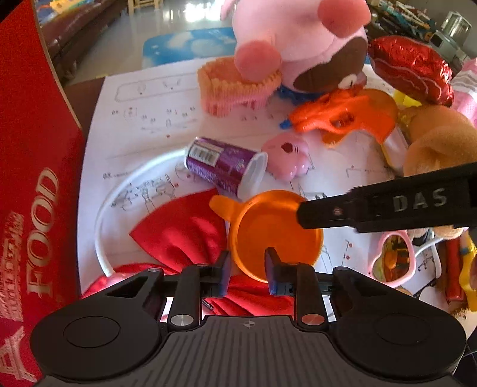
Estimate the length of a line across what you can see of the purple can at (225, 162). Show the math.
Actual span: about 4.1 cm
Edges: (219, 187), (230, 144)
Span in pixels = sqrt((230 - 219)^2 + (187 - 144)^2) = 44 px
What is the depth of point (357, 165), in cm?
26.5
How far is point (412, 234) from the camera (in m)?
0.19
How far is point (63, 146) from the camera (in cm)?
19.3
